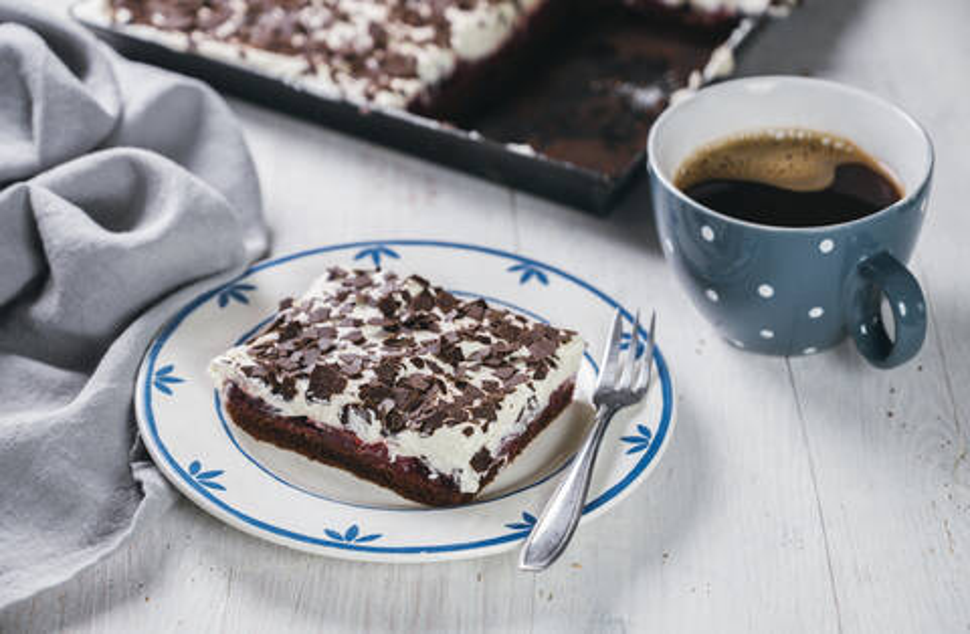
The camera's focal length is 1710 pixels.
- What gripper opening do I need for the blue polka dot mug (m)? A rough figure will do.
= 0.11
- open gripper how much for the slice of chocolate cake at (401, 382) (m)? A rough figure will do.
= 0.08
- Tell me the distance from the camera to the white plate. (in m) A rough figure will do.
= 0.61
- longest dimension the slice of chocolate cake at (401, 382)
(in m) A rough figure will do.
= 0.13
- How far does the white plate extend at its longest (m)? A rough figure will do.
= 0.19
